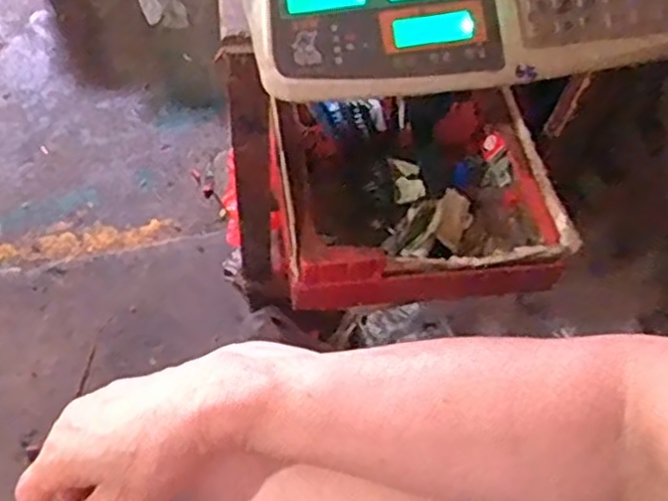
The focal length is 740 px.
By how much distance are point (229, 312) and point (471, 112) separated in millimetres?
376

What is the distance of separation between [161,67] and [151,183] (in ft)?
0.799

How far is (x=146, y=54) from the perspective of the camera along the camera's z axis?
1258 mm

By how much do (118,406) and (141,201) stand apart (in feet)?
2.525

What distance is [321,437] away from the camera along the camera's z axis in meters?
0.389

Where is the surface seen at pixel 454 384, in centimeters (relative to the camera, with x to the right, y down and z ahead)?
(5.6, 6.3, 39.1)

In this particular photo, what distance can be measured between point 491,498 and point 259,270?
521 mm

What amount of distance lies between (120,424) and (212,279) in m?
0.561

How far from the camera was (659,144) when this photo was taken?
85.3cm

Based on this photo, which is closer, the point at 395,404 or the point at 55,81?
the point at 395,404

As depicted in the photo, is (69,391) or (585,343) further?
(69,391)

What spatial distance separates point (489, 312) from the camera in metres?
0.876

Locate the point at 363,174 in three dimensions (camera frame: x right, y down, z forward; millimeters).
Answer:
(27, -78, 764)

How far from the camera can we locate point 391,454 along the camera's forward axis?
0.390 meters

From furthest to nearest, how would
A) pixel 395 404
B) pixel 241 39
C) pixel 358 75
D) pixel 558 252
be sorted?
1. pixel 558 252
2. pixel 241 39
3. pixel 358 75
4. pixel 395 404

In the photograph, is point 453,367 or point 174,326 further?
point 174,326

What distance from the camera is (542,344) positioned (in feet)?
1.340

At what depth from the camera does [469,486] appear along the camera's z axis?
39.4 cm

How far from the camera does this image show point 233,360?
0.408 meters

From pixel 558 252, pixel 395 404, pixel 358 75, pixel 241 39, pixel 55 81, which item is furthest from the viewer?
pixel 55 81

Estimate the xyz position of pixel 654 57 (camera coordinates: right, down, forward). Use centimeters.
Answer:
(22.2, -13.9, 56.4)

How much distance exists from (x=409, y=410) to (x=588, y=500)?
0.087m

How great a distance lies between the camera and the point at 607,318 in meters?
0.893
